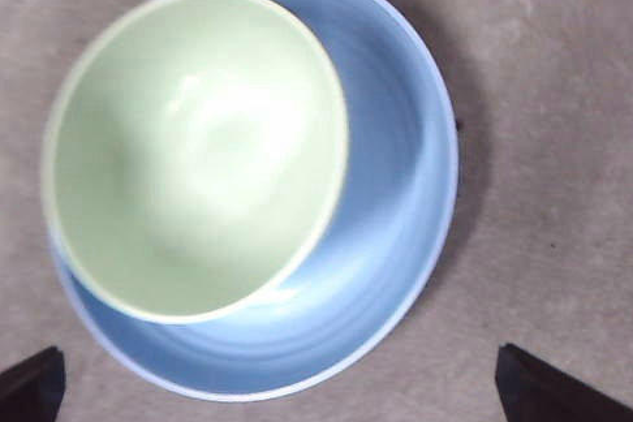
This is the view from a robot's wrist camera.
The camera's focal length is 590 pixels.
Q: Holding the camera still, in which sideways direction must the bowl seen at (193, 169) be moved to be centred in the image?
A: right
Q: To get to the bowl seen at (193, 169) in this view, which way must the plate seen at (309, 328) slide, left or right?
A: left
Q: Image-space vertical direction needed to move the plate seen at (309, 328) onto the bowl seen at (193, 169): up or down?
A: up
